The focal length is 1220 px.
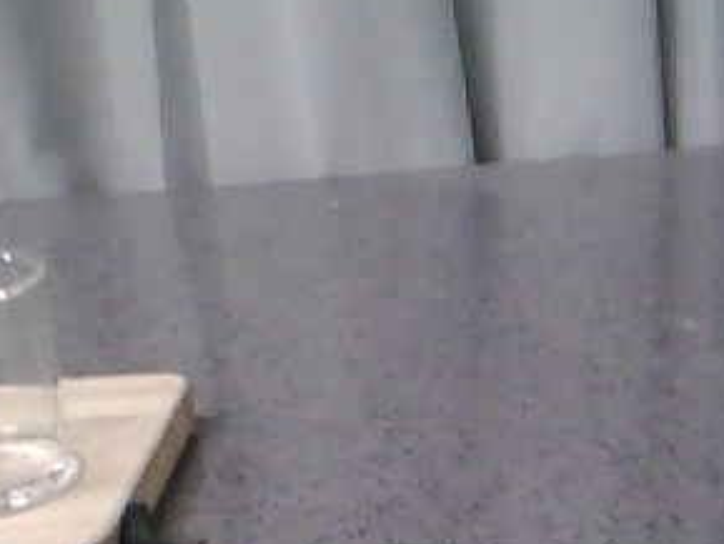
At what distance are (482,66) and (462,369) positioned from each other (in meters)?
0.328

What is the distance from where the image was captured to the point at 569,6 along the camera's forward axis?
695 millimetres

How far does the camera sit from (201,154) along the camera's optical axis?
2.494ft

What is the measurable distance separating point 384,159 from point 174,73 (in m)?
0.138

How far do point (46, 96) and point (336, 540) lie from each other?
474mm

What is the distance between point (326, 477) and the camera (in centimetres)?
36.6

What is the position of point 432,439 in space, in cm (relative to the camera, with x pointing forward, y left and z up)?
(38.3, -2.2, -5.3)

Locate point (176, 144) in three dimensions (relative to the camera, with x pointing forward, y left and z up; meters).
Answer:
(0.755, 0.113, 0.078)

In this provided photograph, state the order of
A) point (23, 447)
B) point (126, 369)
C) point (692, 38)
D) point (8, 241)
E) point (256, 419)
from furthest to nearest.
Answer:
point (692, 38)
point (8, 241)
point (126, 369)
point (256, 419)
point (23, 447)

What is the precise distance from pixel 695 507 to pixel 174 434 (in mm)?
157

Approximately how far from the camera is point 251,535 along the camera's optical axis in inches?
13.31

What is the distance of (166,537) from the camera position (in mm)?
342

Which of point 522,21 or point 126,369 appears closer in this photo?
point 126,369

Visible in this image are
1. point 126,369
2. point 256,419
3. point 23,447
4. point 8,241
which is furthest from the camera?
point 8,241

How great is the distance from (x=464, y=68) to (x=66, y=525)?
467 mm

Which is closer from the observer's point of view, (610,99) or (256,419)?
(256,419)

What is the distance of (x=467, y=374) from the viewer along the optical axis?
43.0cm

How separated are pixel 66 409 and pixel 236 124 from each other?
0.377 m

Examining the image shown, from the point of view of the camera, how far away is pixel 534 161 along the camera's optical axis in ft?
2.355

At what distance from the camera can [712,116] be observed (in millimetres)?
712

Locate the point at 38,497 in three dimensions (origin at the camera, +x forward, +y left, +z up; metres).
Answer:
(0.333, 0.087, -0.061)

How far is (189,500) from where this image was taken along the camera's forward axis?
36.1cm

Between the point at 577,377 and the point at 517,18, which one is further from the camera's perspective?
the point at 517,18
